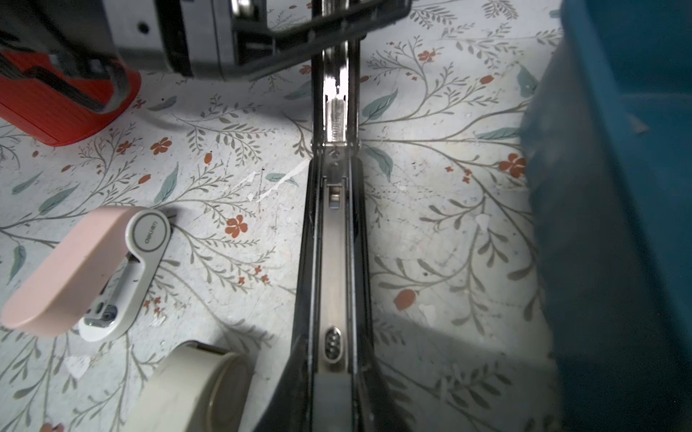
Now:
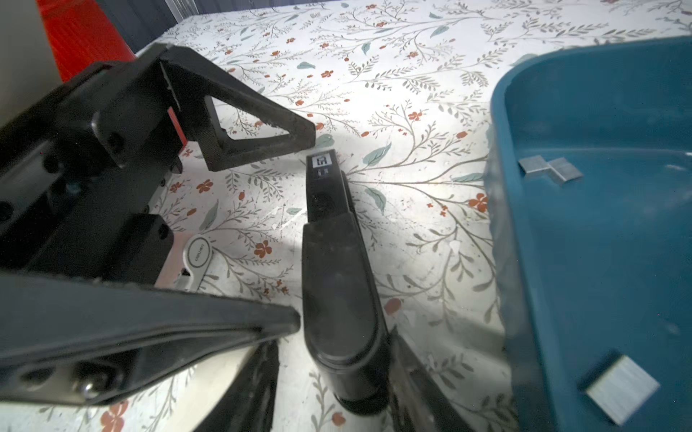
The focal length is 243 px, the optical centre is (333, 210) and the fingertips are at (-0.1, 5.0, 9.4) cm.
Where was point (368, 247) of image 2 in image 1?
[372, 223]
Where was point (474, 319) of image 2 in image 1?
[510, 317]
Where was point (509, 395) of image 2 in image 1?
[559, 415]
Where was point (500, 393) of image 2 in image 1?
[548, 415]
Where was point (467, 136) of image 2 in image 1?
[494, 81]
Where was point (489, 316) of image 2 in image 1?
[531, 313]
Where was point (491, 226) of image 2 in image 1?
[532, 196]
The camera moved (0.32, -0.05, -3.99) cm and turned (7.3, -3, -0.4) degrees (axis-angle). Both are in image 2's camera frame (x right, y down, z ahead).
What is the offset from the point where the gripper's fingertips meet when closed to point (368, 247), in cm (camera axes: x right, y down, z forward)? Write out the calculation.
Same point in image 1: (372, 223)
Lens distortion: small
With the camera's turn undone = (372, 223) rotated by (-7.3, 3, 0.4) degrees = (386, 255)
Parallax in x = 386 - 368 = 18 px
Pixels from centre = 386 - 333 = 53 px
Depth = (focal length * move right - pixels from centre * move ahead) / parallax = (243 * 0.32 - 53 * (-3.99)) / 18 = (77.76 - (-211.47)) / 18 = 289.23 / 18 = 16.1 cm
Right of the camera ~ 2.3 cm
Down from the camera ~ 2.3 cm
Offset = (right, down, depth) - fingertips = (2.3, 2.3, 16.1) - (-0.1, 5.0, 9.4) = (2.4, -2.7, 6.7) cm
Is that point where the fingertips would close? no
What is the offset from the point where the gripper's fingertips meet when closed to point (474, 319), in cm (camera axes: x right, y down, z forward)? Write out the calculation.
Same point in image 1: (510, 317)
Lens distortion: small
With the camera's turn undone = (510, 317) rotated by (-7.3, 3, 0.4) degrees = (543, 364)
Parallax in x = 543 - 474 = 69 px
Pixels from centre = 543 - 333 = 210 px
Depth = (focal length * move right - pixels from centre * move ahead) / parallax = (243 * 0.32 - 210 * (-3.99)) / 69 = (77.76 - (-837.9)) / 69 = 915.66 / 69 = 13.3 cm
Right of the camera ~ 7.8 cm
Down from the camera ~ 5.6 cm
Offset = (right, down, depth) - fingertips = (7.8, 5.6, 13.3) - (-0.1, 5.0, 9.4) = (7.9, 0.6, 3.9) cm
Is that point where the fingertips would close? no
